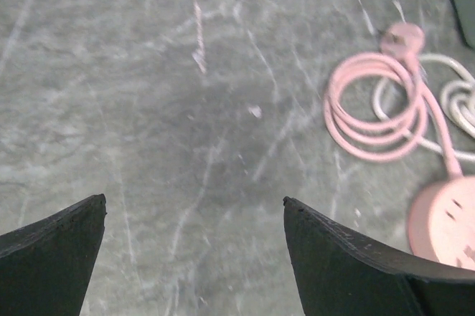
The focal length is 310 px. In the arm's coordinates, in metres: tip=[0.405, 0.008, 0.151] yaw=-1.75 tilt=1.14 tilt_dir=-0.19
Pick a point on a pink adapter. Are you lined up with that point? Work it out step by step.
Pink adapter: pixel (458, 219)
Going straight down, the gripper lands at: (194, 222)
Error right in the picture ≈ 0.227 m
Error up in the picture ≈ 0.005 m
Picture right, in the arm's axes = (cos(yaw), sin(yaw)) = (cos(-1.75), sin(-1.75)) = (-0.178, -0.984)
Picture up, in the arm's axes = (-sin(yaw), cos(yaw)) = (0.984, -0.178)
Move = error right · picture right + error up · picture up = 0.227 · (-0.178, -0.984) + 0.005 · (0.984, -0.178) = (-0.035, -0.224) m
Goal = tip + move = (0.405, 0.008) + (-0.035, -0.224) = (0.370, -0.216) m
Length of the move = √((-0.035)² + (-0.224)²) = 0.227 m
Lined up (within 0.02 m)? 0.227 ≥ 0.02, so no
